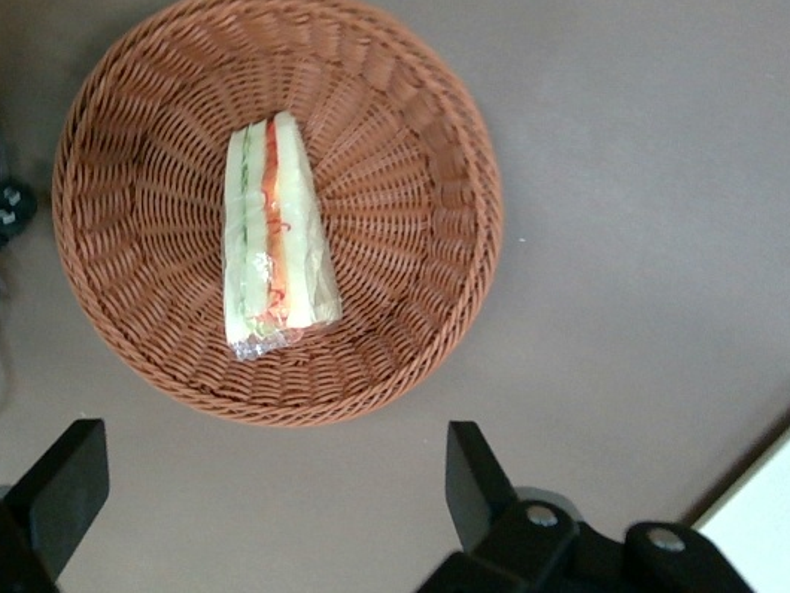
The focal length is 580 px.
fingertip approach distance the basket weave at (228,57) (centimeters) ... 25
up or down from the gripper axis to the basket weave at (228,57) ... up
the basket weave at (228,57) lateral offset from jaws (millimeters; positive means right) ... -50
